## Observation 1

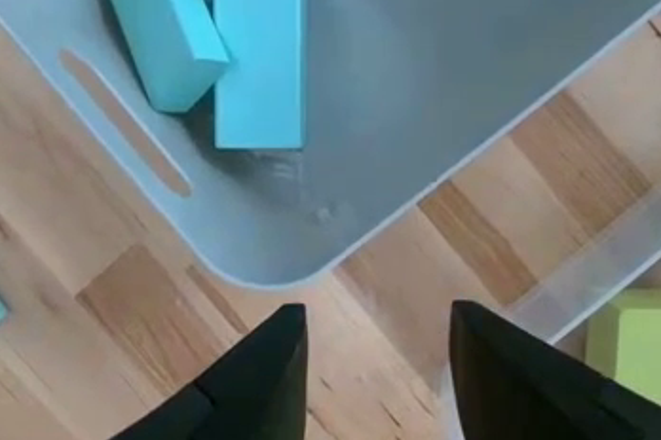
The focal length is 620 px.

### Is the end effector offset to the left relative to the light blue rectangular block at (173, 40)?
no

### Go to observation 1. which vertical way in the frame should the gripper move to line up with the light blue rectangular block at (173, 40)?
up

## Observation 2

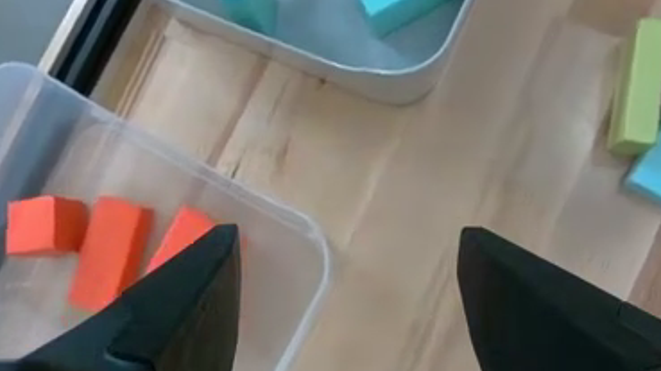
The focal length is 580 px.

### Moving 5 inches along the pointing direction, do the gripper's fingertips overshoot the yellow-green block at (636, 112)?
no

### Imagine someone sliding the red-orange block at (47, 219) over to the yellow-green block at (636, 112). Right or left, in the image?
right

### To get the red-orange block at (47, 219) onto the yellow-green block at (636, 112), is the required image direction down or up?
up

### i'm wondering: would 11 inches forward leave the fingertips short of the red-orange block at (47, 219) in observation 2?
no

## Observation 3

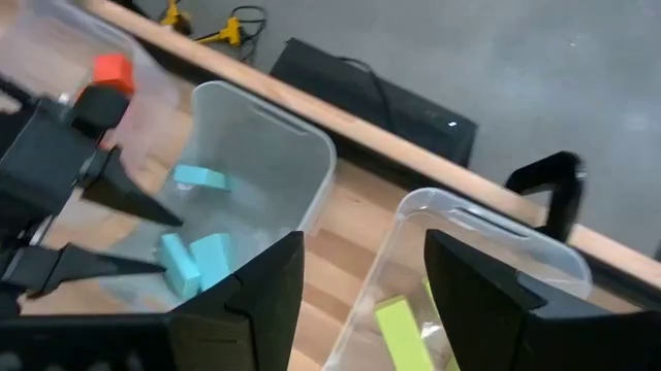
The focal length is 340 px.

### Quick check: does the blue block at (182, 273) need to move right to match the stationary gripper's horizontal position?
yes

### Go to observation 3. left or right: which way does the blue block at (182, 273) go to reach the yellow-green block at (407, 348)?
right

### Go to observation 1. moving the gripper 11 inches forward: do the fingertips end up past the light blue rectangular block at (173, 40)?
yes

